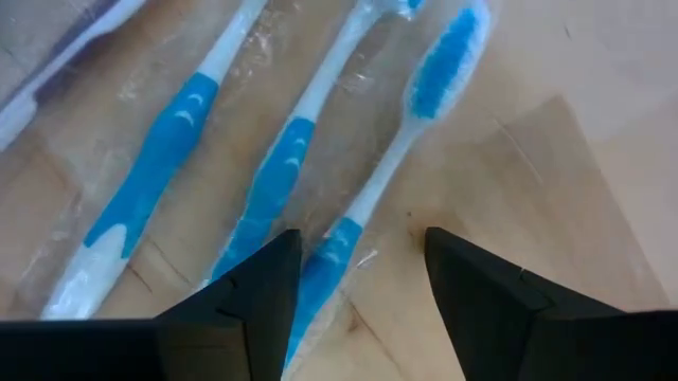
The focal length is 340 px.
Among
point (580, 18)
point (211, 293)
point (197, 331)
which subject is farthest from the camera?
point (580, 18)

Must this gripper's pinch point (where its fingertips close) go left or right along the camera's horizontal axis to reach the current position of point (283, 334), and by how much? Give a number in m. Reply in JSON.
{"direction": "left", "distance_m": 0.024}

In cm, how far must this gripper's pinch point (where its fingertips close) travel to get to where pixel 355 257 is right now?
0.6

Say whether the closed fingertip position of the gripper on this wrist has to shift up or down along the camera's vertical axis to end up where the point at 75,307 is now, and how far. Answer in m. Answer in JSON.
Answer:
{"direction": "down", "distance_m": 0.021}

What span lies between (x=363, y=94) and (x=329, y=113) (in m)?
0.011

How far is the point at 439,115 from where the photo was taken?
0.321 feet

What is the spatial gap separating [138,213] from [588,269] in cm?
14.5

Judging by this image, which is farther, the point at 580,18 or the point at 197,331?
the point at 580,18

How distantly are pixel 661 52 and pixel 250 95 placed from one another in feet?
0.378

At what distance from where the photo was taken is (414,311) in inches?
4.62

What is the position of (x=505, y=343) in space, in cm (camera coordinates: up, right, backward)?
(-3.1, 3.3, -6.7)

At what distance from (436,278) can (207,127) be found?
8.0cm

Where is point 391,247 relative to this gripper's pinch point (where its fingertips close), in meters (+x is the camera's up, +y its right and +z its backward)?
(-0.001, 0.007, -0.002)

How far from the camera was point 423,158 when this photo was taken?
10.4cm

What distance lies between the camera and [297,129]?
9.8 centimetres

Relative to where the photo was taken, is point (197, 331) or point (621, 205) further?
point (621, 205)

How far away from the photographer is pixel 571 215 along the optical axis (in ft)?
0.357

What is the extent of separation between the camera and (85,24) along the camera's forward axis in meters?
0.092

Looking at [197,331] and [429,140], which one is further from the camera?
[429,140]

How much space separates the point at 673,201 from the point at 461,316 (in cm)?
8.2

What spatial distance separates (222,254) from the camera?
0.110 metres

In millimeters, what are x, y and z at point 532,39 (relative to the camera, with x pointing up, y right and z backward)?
(40, 54, -94)

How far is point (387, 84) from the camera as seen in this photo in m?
0.100

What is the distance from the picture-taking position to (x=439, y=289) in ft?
0.314

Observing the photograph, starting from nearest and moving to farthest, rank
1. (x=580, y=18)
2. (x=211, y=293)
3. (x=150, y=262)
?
(x=211, y=293) → (x=580, y=18) → (x=150, y=262)

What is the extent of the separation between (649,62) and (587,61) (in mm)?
17

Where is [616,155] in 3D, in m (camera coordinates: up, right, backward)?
(0.009, 0.084, -0.103)
